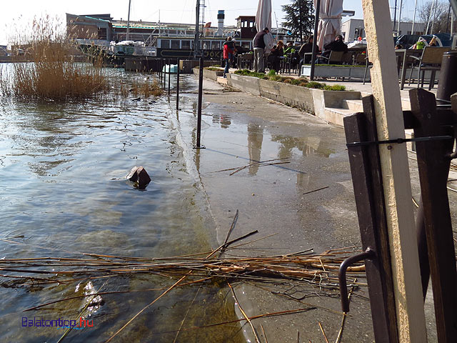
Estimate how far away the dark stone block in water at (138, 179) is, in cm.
453.1
